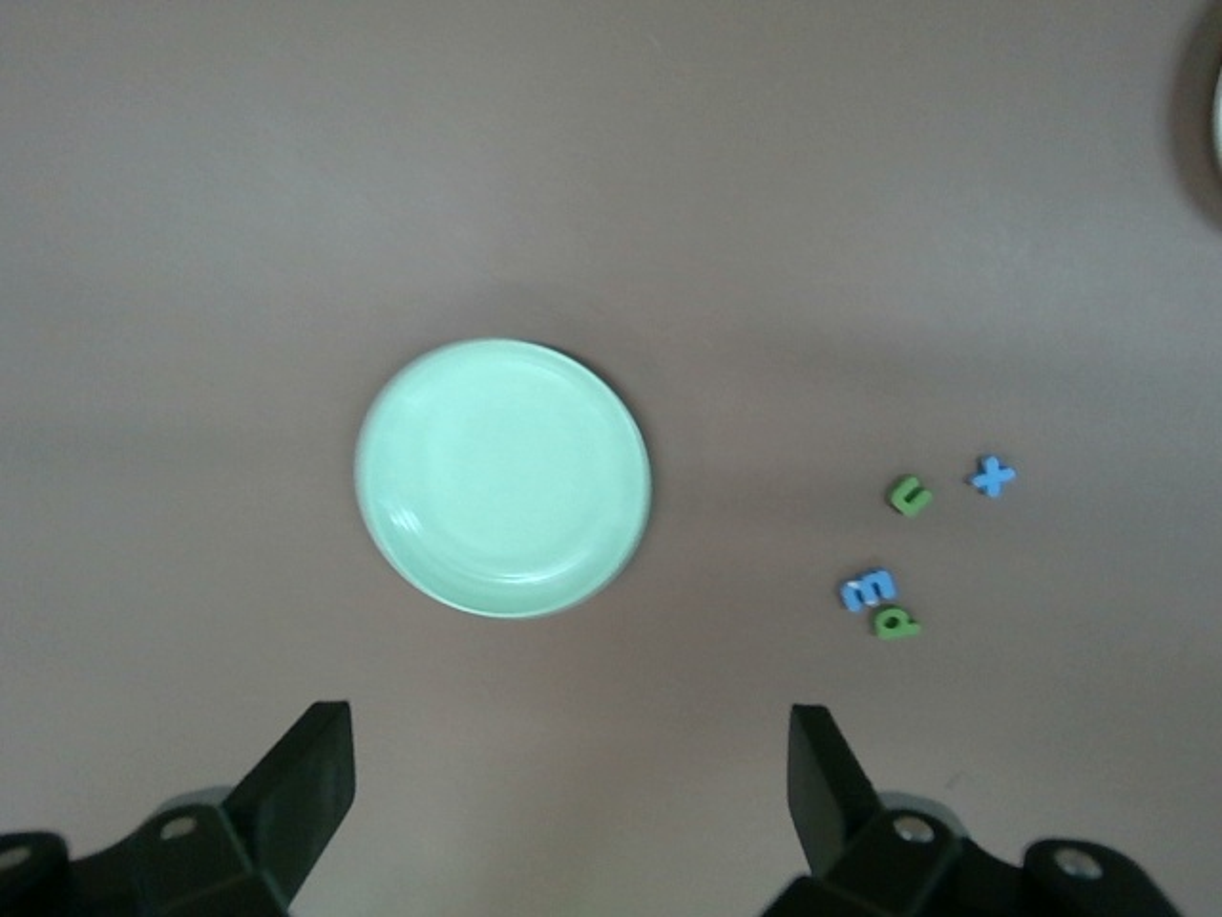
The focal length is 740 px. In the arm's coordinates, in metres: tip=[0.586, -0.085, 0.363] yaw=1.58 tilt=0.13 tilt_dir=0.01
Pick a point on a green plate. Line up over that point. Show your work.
Green plate: at (503, 480)
Spot straight below the gripper: (602, 439)
Error right in the picture ~ -0.072 m
Error up in the picture ~ -0.029 m
Picture right, in the arm's axes = (cos(yaw), sin(yaw)) = (cos(1.58), sin(1.58)) = (-0.009, 1.000)
Picture up, in the arm's axes = (-sin(yaw), cos(yaw)) = (-1.000, -0.009)
Move = error right * picture right + error up * picture up = -0.072 * (-0.009, 1.000) + (-0.029) * (-1.000, -0.009) = (0.030, -0.072) m
Target = tip + move = (0.586, -0.085) + (0.030, -0.072) = (0.616, -0.157) m
Distance to move = sqrt(0.030**2 + (-0.072)**2) = 0.078 m
Lined up to begin with (within 0.02 m)? 0.078 >= 0.02, so no
